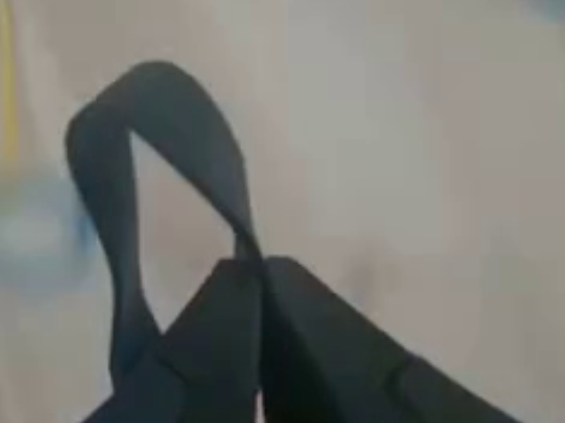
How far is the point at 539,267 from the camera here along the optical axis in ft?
0.792

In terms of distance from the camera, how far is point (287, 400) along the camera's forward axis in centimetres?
8.3

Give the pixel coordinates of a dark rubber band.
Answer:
(155, 152)

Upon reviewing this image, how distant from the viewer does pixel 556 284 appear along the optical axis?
0.242 metres

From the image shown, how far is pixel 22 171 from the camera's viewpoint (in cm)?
21.9

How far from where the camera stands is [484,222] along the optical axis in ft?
0.787

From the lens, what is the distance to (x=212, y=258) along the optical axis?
0.741 ft

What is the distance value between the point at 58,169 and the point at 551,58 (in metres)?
0.152

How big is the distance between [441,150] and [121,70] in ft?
0.320

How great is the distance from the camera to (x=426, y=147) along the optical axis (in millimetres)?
239

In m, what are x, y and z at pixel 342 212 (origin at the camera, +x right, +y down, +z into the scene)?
(0.016, 0.000, 0.233)

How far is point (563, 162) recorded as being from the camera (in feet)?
0.806

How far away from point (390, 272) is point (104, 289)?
83 mm

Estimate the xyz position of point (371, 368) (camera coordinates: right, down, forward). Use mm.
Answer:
(8, 15, 76)

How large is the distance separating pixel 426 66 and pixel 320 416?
0.184 meters
